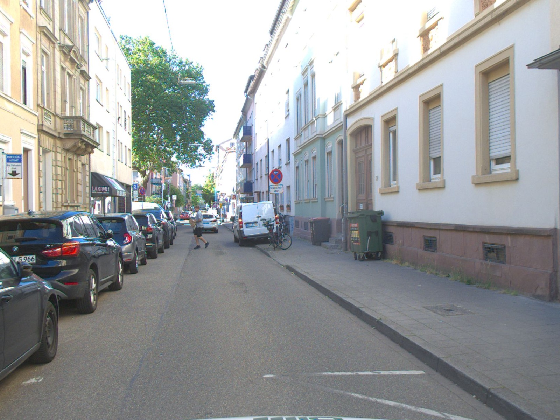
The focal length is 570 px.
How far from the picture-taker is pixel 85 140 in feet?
83.3

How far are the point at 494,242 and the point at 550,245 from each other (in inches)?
63.3

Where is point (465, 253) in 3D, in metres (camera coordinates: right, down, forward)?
(3.67, 0.82, 11.26)

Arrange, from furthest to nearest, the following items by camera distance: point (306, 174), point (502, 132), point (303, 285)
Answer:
point (306, 174) → point (303, 285) → point (502, 132)

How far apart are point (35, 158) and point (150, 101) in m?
55.0

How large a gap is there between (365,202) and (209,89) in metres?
61.4

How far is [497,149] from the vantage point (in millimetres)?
10449

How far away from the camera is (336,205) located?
73.7ft

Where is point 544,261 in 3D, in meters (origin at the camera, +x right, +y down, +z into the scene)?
(4.04, 0.75, 8.72)

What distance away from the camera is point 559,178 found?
27.8 feet

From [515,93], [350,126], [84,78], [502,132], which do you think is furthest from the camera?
[84,78]

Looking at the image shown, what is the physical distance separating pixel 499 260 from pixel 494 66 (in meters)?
3.32

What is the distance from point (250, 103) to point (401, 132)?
44.9 m

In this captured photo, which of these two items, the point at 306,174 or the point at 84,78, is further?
the point at 84,78

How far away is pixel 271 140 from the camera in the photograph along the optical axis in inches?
1686

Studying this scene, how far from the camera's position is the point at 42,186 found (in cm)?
2212

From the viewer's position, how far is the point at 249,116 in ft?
201

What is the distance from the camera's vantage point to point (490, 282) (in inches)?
400

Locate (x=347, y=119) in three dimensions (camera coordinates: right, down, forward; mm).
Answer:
(2380, -3063, 20066)

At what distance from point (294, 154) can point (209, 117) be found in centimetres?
4446

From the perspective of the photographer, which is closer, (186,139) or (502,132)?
(502,132)

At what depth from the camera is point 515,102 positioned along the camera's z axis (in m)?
9.47
